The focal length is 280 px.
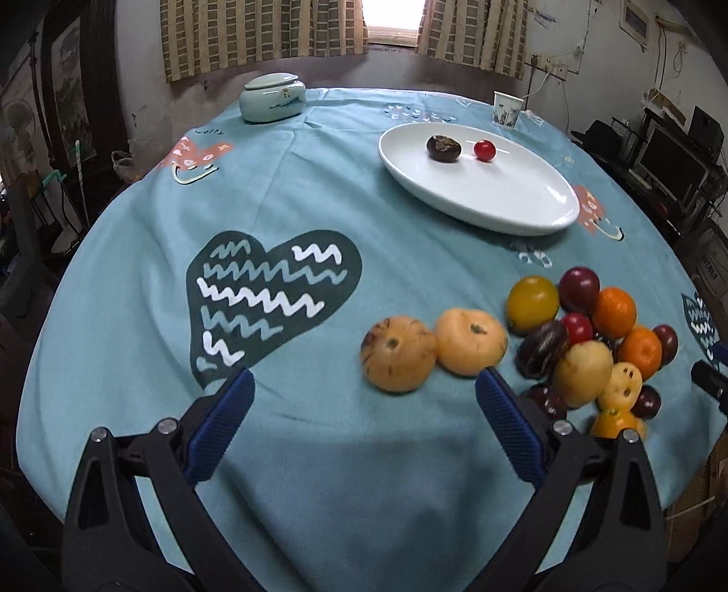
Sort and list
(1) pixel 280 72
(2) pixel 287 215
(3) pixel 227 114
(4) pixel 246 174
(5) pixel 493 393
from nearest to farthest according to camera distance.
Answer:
(5) pixel 493 393 < (2) pixel 287 215 < (4) pixel 246 174 < (3) pixel 227 114 < (1) pixel 280 72

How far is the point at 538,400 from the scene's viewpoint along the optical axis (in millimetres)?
123

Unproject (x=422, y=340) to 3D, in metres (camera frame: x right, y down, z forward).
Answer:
(0.030, 0.026, 0.137)

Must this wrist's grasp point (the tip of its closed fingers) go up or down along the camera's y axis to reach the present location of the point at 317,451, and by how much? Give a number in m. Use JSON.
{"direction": "down", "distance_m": 0.050}

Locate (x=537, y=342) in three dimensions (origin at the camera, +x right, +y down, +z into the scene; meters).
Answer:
(0.102, 0.031, 0.139)

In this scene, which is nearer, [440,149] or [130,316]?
[130,316]

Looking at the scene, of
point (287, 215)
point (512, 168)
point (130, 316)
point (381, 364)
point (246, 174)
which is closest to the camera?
point (381, 364)

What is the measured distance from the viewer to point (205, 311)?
0.180m

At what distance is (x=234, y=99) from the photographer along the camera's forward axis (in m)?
0.941

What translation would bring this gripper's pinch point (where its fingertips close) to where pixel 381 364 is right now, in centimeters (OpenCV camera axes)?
(0.9, 0.3, 0.6)

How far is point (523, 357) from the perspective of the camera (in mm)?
145

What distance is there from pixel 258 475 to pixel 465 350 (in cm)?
13.0

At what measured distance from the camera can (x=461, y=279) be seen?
205mm

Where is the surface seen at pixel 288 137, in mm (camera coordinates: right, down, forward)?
(-117, -236, 378)

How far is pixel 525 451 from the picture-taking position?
65mm

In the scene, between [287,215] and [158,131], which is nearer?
[287,215]

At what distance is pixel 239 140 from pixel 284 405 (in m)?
0.419

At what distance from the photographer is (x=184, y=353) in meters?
0.144

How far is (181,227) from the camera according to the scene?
0.763 feet

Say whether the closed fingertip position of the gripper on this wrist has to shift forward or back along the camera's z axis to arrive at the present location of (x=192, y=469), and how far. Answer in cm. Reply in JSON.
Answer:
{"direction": "back", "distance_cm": 7.6}

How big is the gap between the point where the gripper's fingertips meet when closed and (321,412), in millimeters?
42

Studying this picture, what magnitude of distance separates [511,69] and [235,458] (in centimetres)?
132.8

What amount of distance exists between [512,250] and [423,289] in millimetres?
110

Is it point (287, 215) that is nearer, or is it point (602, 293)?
point (602, 293)

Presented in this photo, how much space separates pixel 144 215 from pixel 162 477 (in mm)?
308

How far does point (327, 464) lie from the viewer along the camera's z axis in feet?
0.404

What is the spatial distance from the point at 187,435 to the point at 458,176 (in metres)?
0.345
